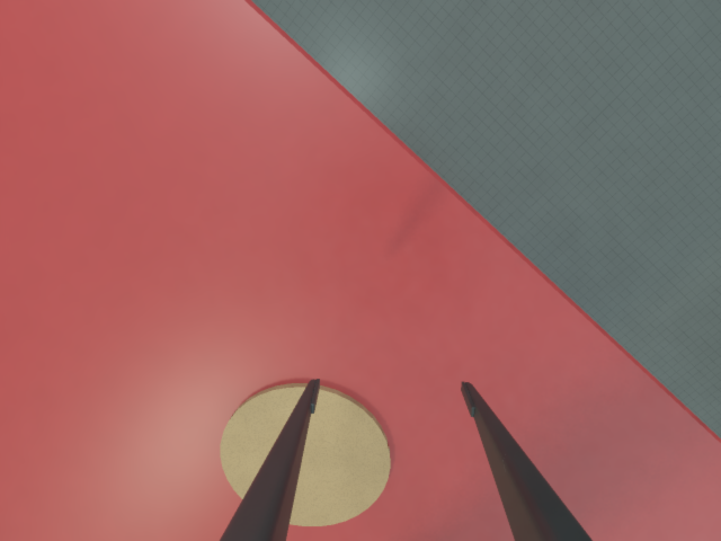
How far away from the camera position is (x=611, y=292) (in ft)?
3.010

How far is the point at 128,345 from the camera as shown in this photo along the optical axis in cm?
23.2

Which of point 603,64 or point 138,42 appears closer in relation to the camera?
point 138,42

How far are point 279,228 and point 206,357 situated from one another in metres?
0.088

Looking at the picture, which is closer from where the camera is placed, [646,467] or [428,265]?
[428,265]

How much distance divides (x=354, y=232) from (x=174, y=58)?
0.114m

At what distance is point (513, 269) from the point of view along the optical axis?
20.8 cm

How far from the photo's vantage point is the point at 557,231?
882mm

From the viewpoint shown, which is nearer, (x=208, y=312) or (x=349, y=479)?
(x=208, y=312)

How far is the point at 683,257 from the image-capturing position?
0.886m

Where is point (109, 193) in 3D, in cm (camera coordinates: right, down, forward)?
(-12.6, -3.9, 20.6)

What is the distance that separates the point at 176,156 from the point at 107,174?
0.037m

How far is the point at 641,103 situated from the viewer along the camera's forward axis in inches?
31.43

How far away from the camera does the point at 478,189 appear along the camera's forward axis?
2.832 feet

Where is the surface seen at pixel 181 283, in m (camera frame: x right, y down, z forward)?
(-0.095, 0.007, 0.219)

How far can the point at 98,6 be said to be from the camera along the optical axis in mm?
180

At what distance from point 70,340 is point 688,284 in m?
1.115
